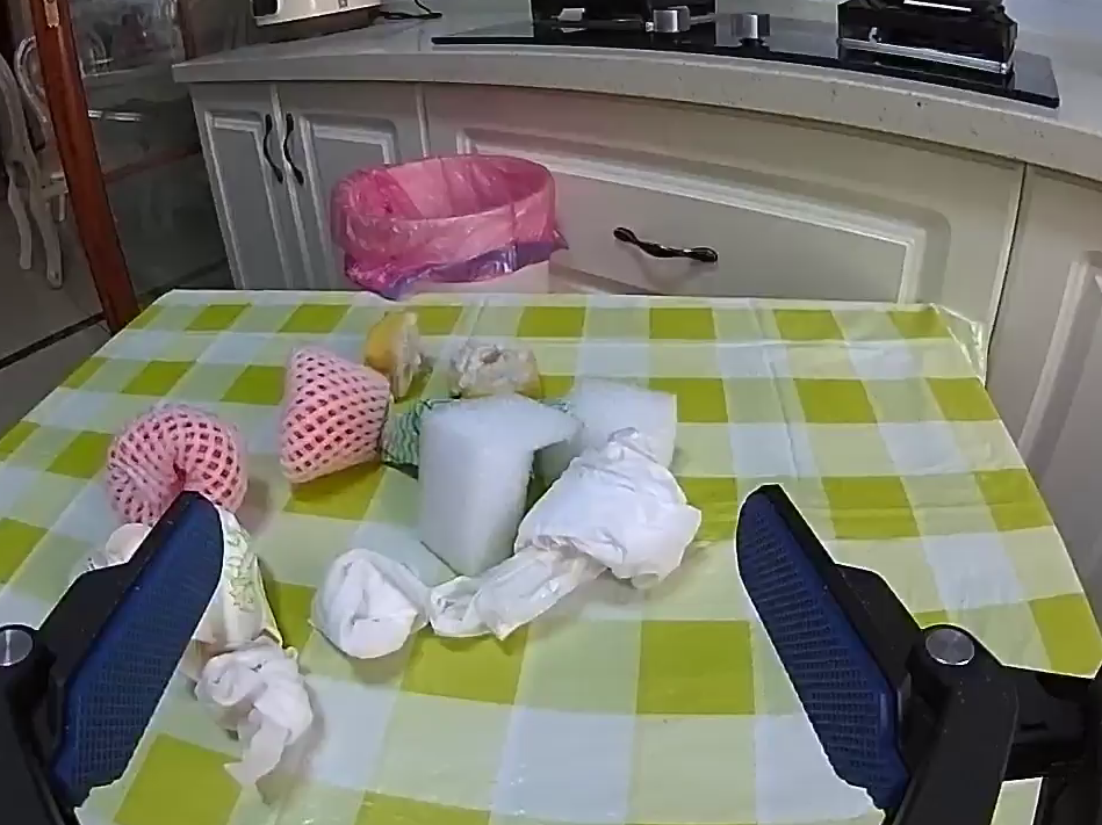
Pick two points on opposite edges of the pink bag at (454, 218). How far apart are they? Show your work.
Real size ≈ 22.8 cm
Endpoints: (338, 242), (554, 198)
Apparent size = √((554 − 338)² + (242 − 198)²) = 220 px
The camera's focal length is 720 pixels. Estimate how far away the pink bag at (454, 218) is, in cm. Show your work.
Distance = focal length × real size / apparent size = 720 × 22.8 / 220 = 74.6 cm
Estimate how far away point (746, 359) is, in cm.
54.4
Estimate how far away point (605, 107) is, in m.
0.754
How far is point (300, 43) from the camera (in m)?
1.369
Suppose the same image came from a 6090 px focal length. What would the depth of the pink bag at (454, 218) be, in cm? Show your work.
Distance = focal length × real size / apparent size = 6090 × 22.8 / 220 = 631.1 cm
